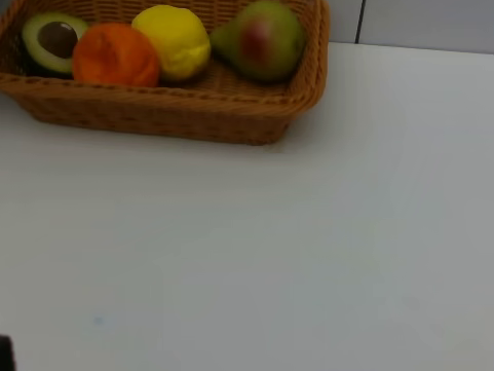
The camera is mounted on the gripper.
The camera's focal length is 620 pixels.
If the image is cropped to the columns between its left edge and the halved avocado's center, is the lemon's center inside the crop?
no
Of the pear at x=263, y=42 or the halved avocado, which would a left-moving sweep hit last?
the halved avocado
Sweeping a sheet leftward across the whole view, which ends up covered first: the pear or the lemon?
the pear
